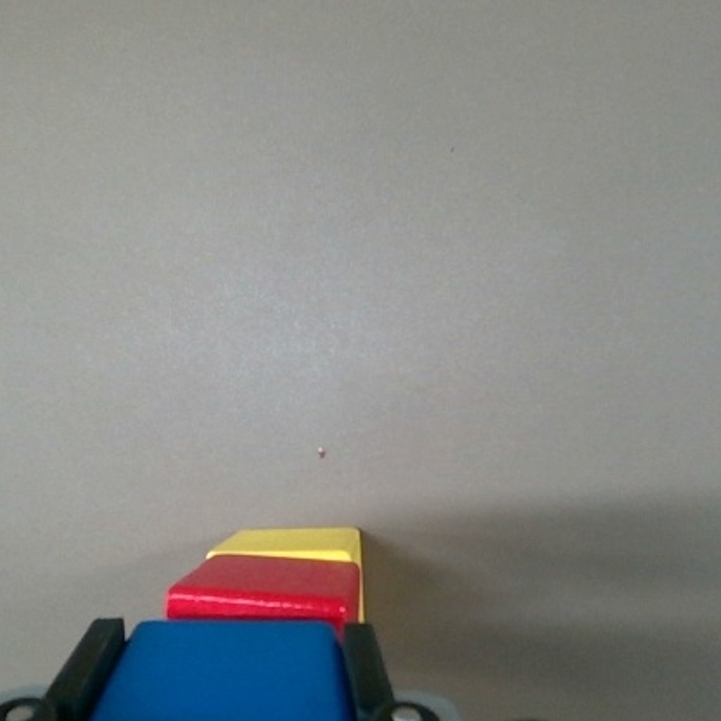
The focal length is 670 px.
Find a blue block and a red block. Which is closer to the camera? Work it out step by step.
Blue block: pixel (225, 697), depth ≈ 12.8 cm
Red block: pixel (239, 587), depth ≈ 17.9 cm
Compare the depths: 12.8 < 17.9
Closer to the camera: blue block
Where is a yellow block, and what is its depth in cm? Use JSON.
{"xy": [308, 543], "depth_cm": 24.1}
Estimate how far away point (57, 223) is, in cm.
29.0
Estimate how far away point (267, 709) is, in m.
0.12
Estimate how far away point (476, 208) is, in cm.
25.8
